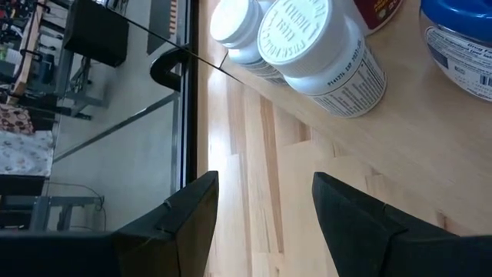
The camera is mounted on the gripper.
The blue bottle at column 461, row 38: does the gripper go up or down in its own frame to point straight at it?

up

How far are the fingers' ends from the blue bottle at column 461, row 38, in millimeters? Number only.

98

